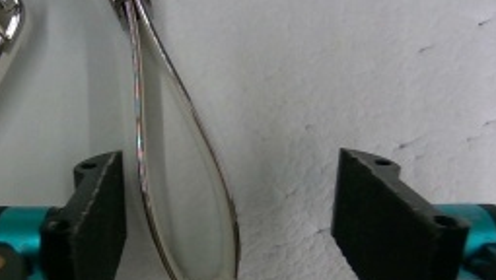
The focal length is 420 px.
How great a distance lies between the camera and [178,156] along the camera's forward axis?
112mm

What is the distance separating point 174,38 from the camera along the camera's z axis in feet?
0.373

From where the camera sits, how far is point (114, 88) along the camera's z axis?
0.110m

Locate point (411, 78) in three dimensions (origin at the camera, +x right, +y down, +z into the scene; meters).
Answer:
(0.045, -0.017, 0.128)

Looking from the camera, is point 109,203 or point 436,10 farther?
point 436,10

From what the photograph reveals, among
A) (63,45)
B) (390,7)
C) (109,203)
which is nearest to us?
(109,203)

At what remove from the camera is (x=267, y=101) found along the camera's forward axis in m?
0.118

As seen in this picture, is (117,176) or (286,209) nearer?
(117,176)

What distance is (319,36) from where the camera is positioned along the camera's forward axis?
0.123m

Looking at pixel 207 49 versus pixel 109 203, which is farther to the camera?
pixel 207 49

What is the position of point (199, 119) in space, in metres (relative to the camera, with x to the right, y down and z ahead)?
(-0.013, -0.005, 0.114)

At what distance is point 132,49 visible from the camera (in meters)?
0.111

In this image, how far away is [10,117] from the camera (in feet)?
0.339

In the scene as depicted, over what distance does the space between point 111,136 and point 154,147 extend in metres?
0.012

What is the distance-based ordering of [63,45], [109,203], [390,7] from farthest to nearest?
[390,7]
[63,45]
[109,203]

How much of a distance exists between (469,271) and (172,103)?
76 mm

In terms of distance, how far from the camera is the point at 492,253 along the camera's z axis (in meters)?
0.073

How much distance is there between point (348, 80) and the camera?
124 mm

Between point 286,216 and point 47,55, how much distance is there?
0.077 meters

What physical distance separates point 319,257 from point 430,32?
7.1 centimetres

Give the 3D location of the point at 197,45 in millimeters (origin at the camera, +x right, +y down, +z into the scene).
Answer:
(-14, -25, 115)

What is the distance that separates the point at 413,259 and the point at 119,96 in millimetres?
78
